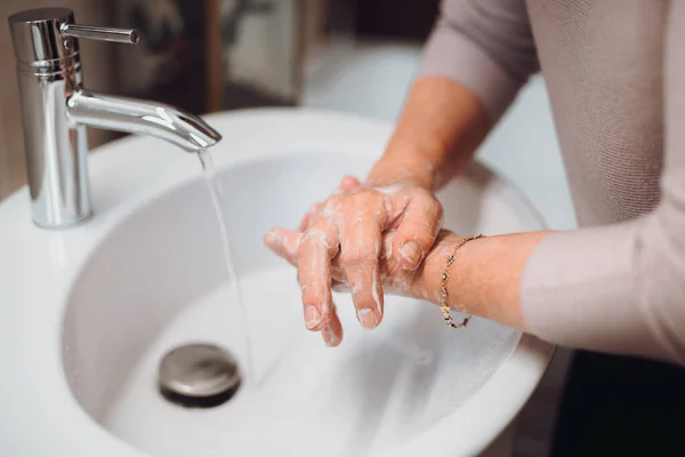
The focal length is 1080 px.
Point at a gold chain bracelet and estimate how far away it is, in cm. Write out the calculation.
Pixel: (444, 286)
Edge pixels: (446, 323), (461, 239)
Size in the image = √((461 − 446)² + (323 − 239)²) = 85 px
True size ≈ 6.2 cm
Distance = focal length × true size / size in the image = 1080 × 6.2 / 85 = 78.8 cm
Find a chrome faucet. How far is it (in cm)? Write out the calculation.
Pixel: (77, 111)
Edge pixels: (42, 8), (90, 214)
Size in the image = √((90 − 42)² + (214 − 8)²) = 212 px
True size ≈ 16.0 cm
Distance = focal length × true size / size in the image = 1080 × 16.0 / 212 = 81.5 cm
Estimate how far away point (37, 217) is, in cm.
87.1
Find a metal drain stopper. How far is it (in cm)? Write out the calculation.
Pixel: (199, 376)
Edge pixels: (159, 375), (240, 376)
Size in the image = √((240 − 159)² + (376 − 375)²) = 81 px
True size ≈ 6.7 cm
Distance = focal length × true size / size in the image = 1080 × 6.7 / 81 = 89.3 cm
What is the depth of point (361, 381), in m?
0.899
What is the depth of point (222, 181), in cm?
98.4
